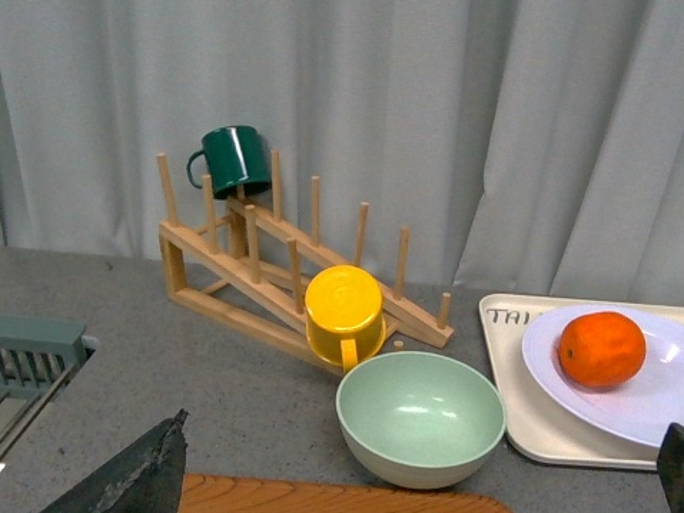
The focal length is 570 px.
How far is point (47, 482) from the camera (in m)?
0.452
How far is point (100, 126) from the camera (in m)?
0.687
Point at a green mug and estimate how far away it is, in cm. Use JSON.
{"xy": [232, 149], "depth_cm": 65.7}
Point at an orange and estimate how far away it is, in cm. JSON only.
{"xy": [601, 343], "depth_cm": 53.7}
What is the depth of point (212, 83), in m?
0.649
